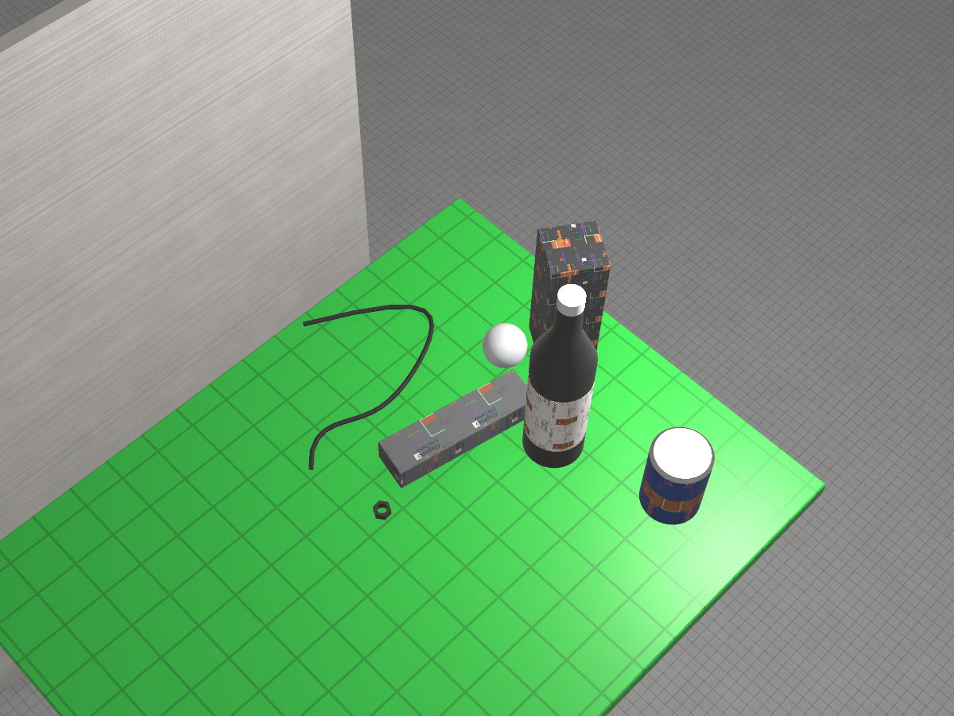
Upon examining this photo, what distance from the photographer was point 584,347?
148.3 centimetres

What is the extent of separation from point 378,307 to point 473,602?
429mm

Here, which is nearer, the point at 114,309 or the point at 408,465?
the point at 408,465

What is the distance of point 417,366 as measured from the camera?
1724 millimetres

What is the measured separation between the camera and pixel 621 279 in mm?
2765

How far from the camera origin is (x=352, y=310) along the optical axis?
177.0 cm

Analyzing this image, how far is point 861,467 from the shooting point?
253.1 centimetres

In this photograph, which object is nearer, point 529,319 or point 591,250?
point 591,250

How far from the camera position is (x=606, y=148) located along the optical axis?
9.728ft

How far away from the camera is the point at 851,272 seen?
9.143 ft

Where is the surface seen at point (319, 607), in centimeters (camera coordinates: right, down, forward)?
(-17.9, 28.3, 154.4)

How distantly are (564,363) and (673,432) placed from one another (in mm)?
168

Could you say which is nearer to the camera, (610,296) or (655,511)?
(655,511)

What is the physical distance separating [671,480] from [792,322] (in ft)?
4.19

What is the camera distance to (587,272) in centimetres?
157.5

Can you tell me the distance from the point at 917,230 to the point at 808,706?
3.588 ft

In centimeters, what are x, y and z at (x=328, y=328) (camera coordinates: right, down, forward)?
(-19.2, -3.8, 176.0)
